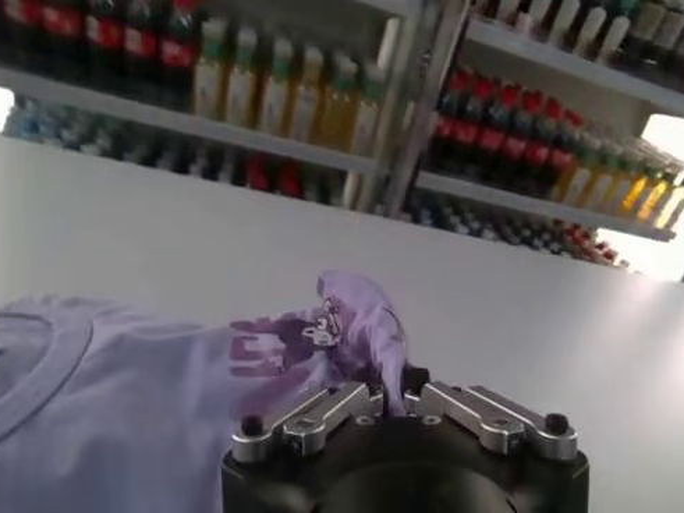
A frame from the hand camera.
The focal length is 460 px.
Where along the depth axis is the spot at pixel (294, 262), counting from the camera? Use m.
0.457 m.
Need the camera-distance difference: the spot at pixel (571, 322) minus the spot at pixel (509, 389). Use m.
0.138 m.
which one closer to camera, the spot at pixel (415, 159) or the spot at pixel (492, 53)?
The spot at pixel (415, 159).
